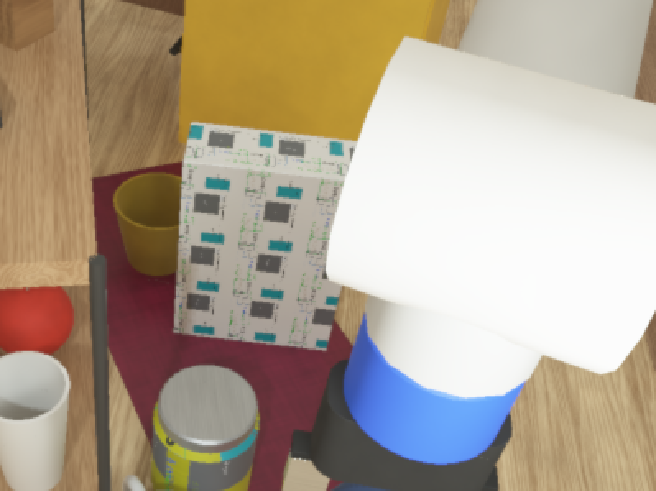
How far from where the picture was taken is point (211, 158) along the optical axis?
0.710 meters

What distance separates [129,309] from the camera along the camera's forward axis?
2.796 ft

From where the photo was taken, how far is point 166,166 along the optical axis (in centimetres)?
103.4

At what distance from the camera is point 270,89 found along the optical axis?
3.269 feet

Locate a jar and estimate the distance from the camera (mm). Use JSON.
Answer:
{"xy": [204, 437], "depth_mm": 626}

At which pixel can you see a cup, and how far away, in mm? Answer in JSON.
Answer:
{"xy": [150, 209], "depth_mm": 916}

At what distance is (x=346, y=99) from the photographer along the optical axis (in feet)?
3.213

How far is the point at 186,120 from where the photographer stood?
3.458 ft

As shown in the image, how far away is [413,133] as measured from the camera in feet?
0.968

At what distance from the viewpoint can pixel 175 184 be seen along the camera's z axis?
0.903 m
